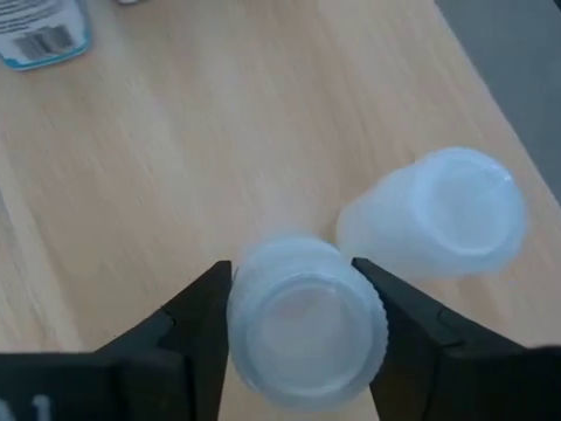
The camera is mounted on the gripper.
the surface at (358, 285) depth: 82mm
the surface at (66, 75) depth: 150mm
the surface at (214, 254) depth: 143mm
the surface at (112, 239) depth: 139mm
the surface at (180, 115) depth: 153mm
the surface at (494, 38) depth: 1158mm
